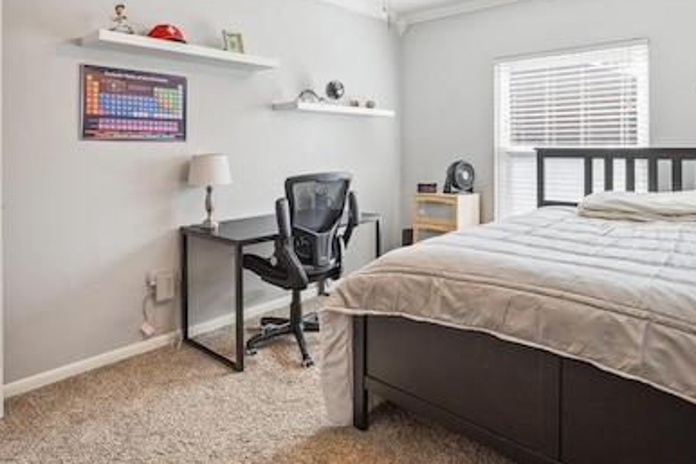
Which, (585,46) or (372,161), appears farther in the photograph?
(372,161)

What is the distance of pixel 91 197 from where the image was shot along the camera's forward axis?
277 centimetres

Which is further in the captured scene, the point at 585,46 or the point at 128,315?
the point at 585,46

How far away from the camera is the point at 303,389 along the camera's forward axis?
265 centimetres

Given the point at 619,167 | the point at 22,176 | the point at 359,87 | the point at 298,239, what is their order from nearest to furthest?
the point at 22,176 < the point at 298,239 < the point at 619,167 < the point at 359,87

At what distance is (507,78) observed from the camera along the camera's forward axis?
422cm

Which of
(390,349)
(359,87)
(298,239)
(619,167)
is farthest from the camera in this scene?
(359,87)

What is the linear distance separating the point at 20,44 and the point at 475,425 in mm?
2711

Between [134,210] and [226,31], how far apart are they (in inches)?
52.4

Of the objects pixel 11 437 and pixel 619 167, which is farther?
pixel 619 167

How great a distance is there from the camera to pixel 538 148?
12.9 feet

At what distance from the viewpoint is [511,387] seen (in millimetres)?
1733

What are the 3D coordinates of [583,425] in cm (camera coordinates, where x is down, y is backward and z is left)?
(58, -157, -71)

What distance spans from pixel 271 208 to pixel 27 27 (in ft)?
6.25

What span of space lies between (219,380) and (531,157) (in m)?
3.01

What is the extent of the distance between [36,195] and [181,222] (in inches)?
33.6

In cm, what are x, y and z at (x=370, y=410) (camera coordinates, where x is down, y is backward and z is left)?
(81, -237, -10)

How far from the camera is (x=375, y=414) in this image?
2.36 metres

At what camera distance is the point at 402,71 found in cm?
484

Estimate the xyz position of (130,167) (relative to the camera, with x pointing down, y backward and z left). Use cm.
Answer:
(-39, -292, 129)

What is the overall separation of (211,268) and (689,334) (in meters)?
2.76

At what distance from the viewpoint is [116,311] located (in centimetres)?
295

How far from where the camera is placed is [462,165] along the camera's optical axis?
14.2 ft
